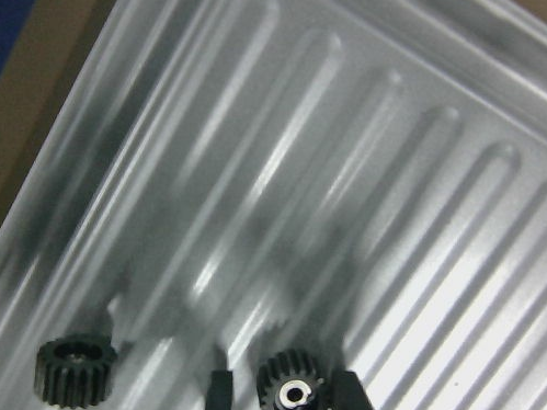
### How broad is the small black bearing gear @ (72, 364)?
That'd be about 20mm.

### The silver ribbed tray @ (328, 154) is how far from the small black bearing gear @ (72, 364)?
91mm

